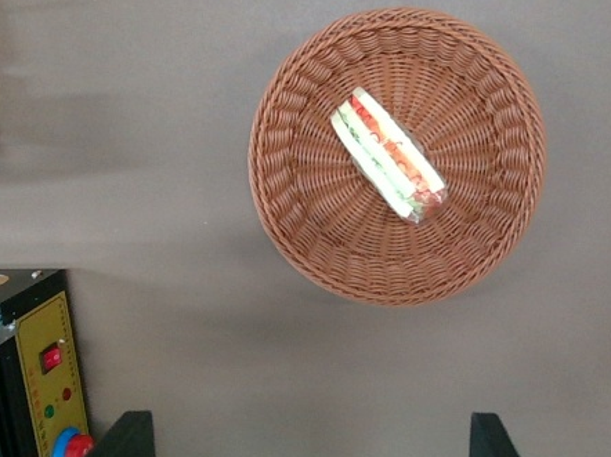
> Would the gripper need to open less wide for the sandwich than for the basket seen at [311, 235]?
yes
> Would the basket seen at [311, 235] fit inside a box that only just holds the sandwich?
no
